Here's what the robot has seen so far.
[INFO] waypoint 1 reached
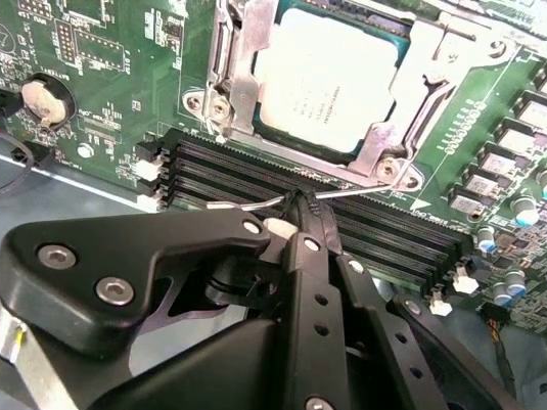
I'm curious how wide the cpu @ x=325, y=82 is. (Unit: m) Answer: 0.049 m
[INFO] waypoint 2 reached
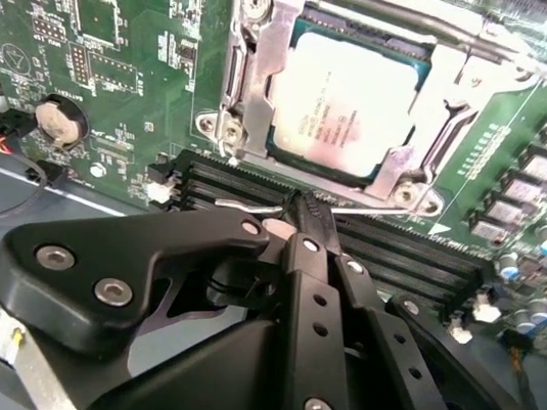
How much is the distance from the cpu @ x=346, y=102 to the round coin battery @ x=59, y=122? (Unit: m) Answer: 0.125 m
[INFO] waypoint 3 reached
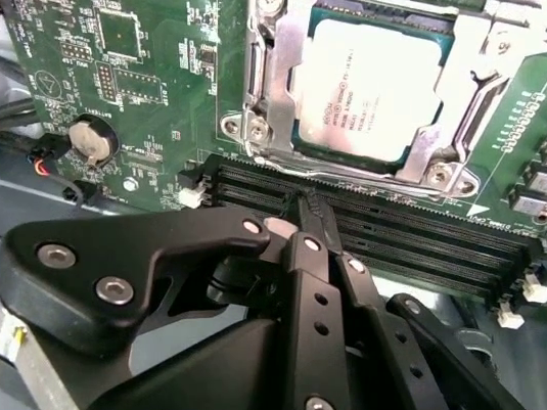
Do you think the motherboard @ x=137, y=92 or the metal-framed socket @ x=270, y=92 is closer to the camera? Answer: The metal-framed socket
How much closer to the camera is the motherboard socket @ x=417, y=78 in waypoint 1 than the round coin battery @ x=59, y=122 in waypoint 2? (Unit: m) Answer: 0.043 m
